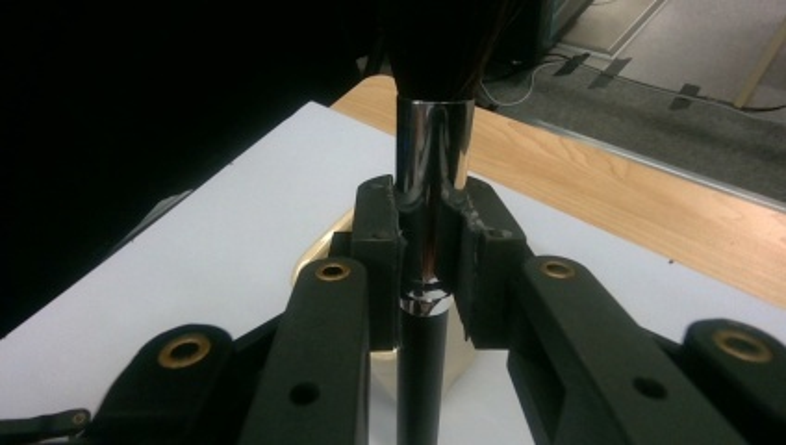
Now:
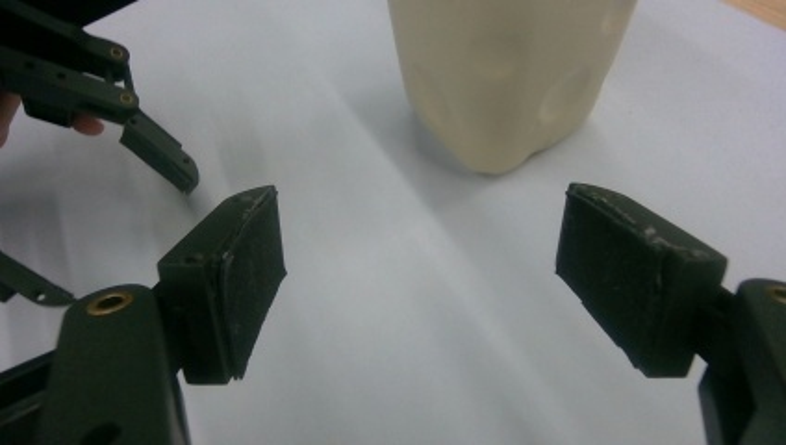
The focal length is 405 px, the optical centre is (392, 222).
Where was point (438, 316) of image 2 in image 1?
out of view
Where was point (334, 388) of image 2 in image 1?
out of view
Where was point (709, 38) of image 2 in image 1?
[552, 241]
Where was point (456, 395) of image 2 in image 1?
out of view
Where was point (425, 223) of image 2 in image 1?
out of view
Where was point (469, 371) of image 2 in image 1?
out of view
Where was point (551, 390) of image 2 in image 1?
out of view
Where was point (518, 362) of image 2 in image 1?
out of view
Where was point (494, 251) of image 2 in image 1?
out of view
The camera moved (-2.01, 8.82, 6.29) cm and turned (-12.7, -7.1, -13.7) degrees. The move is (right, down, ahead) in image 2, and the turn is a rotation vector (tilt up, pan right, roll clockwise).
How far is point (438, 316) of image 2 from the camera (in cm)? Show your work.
Same point in image 1: out of view, so can't triangulate
Depth ≈ 18.5 cm
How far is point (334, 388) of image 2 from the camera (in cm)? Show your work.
Same point in image 1: out of view, so can't triangulate
Depth ≈ 17.7 cm
